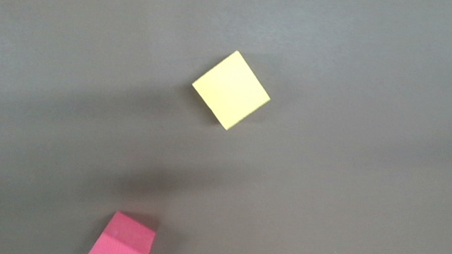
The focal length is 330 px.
### width of the yellow-looking block? Report lengths in mm. No need to be exact. Reply in plain English.
roughly 58 mm

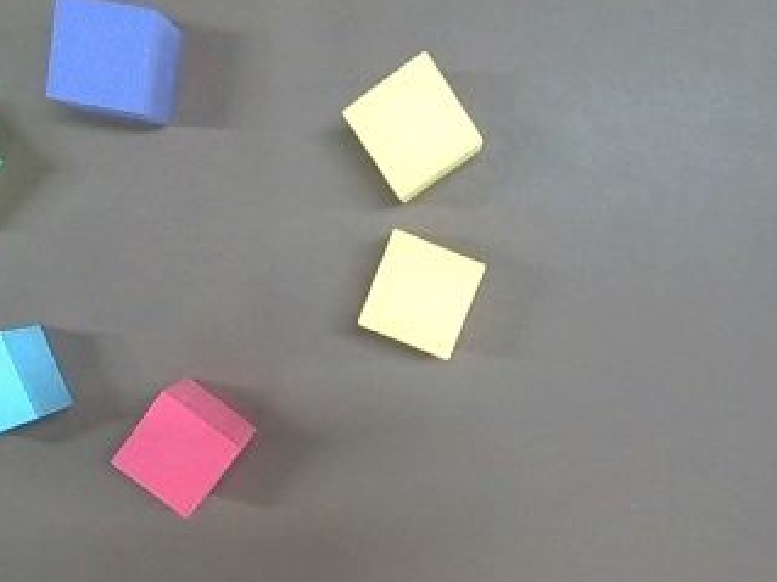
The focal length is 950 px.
### width of the blue block at column 113, row 52? Report lengths in mm. No need to be exact. Reply in plain English.
roughly 74 mm

